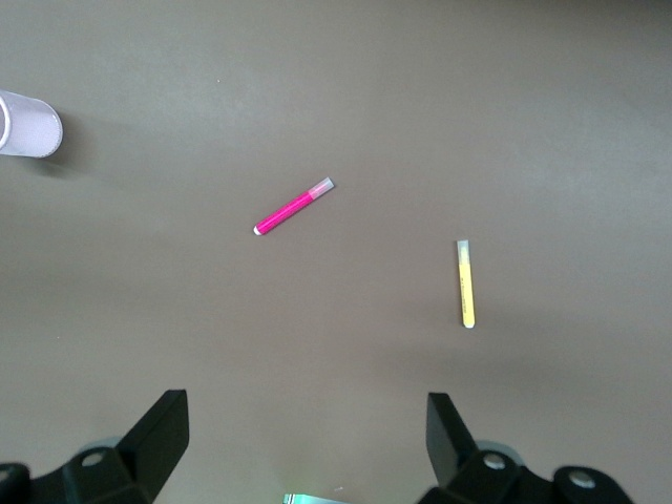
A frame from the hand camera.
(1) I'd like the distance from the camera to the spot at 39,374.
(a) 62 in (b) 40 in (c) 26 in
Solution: c
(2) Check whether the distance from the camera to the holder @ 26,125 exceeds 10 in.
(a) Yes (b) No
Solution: a
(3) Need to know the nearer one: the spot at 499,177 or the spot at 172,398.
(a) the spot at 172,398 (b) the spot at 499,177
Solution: a
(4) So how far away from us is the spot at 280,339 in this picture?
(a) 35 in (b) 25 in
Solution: b
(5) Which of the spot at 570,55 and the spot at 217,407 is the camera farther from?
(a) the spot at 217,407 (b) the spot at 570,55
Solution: a
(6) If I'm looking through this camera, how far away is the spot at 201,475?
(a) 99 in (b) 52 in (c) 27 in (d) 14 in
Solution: c
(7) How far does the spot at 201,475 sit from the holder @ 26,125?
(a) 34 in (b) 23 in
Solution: b
